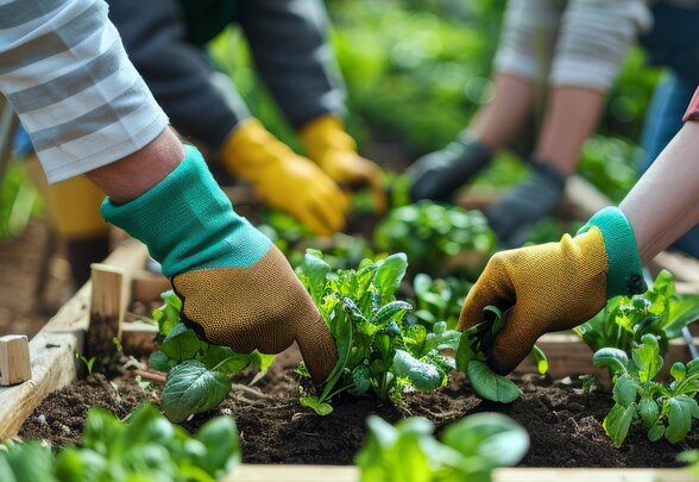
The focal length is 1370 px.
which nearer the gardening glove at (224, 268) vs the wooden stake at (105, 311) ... The gardening glove.
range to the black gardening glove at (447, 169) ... 224 centimeters.
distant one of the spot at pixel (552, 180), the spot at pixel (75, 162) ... The spot at pixel (552, 180).
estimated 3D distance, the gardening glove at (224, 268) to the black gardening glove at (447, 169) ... 101 centimeters.
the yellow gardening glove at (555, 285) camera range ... 132 centimeters.
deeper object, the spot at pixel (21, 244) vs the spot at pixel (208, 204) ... The spot at pixel (21, 244).
